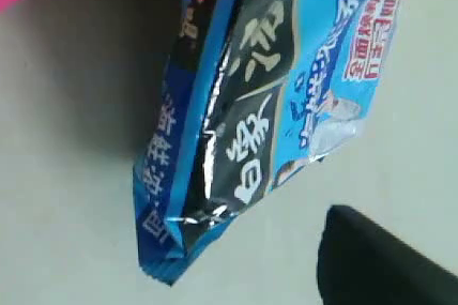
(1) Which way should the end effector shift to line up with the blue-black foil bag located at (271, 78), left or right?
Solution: It's right for the blue-black foil bag located at (271, 78).
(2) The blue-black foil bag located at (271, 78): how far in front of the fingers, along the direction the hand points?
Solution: Roughly 58 mm.
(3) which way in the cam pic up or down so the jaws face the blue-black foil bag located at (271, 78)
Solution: Shift up, then it points at the blue-black foil bag located at (271, 78).
